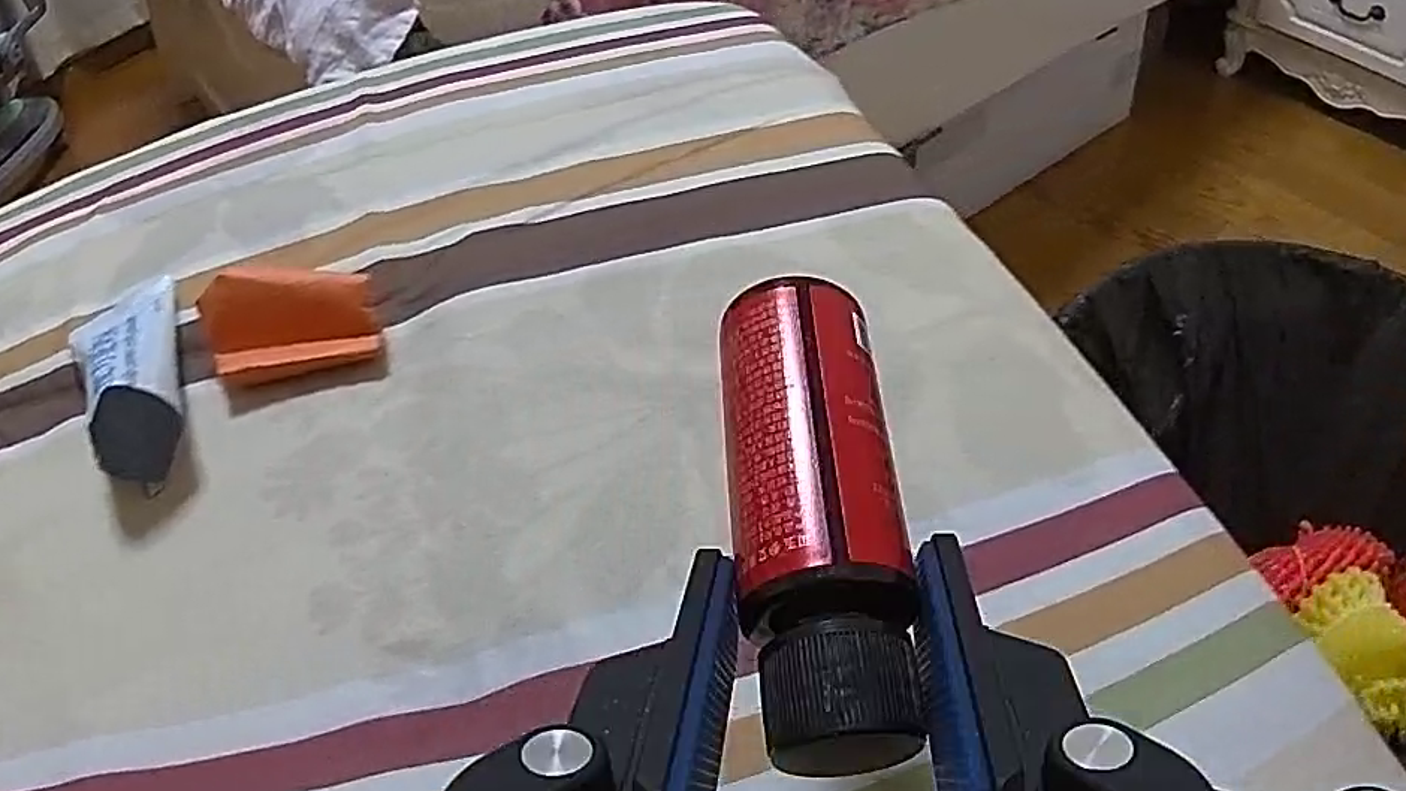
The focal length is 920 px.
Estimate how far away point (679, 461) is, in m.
0.206
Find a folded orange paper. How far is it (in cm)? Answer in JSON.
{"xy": [289, 326], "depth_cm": 22.1}
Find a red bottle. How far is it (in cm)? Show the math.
Location: (812, 453)
Opposite edges: (732, 537), (904, 516)
Apparent size = √((904 − 732)² + (537 − 516)²) = 173 px
True size ≈ 2.2 cm
Depth = focal length × true size ÷ apparent size = 920 × 2.2 ÷ 173 = 11.7 cm
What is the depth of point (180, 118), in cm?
172.4
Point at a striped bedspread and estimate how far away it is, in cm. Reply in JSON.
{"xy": [364, 543], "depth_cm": 18.5}
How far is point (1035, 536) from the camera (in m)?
0.193
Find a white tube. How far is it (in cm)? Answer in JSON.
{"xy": [132, 379], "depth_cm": 18.0}
